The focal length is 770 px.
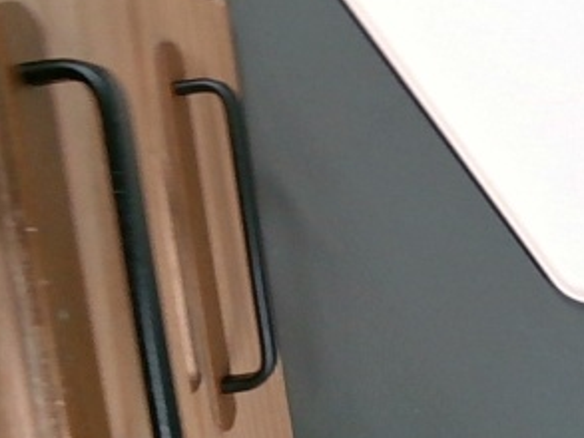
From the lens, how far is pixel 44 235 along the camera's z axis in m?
0.27

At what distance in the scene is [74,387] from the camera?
0.913ft

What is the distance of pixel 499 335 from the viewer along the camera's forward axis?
0.52 meters

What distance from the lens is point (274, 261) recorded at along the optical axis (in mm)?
549

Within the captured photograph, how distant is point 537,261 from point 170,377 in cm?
30.7

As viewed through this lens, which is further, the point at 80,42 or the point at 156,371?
the point at 80,42

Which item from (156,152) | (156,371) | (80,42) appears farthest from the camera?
(156,152)

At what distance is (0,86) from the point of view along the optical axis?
262mm

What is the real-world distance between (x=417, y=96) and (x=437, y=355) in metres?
0.18

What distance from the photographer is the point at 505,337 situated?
20.42 inches

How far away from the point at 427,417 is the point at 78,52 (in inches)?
13.77

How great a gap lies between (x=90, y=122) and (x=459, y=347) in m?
0.32

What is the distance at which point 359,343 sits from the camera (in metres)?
0.54

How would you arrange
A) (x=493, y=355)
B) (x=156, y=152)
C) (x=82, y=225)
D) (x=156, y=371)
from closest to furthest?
(x=156, y=371) → (x=82, y=225) → (x=156, y=152) → (x=493, y=355)

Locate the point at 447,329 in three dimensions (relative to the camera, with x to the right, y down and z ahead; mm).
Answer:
(108, 77, 527)

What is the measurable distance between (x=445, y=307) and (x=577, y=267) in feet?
0.31

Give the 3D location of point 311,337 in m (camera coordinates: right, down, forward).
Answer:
(0.016, 0.084, 0.550)

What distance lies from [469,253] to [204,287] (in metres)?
0.19

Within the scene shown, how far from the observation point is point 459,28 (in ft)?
1.64

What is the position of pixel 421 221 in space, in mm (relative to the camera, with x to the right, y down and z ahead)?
(89, 2, 522)

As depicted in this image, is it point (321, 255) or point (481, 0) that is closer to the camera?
point (481, 0)

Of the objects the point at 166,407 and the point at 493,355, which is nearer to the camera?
the point at 166,407

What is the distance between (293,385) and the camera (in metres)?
0.56
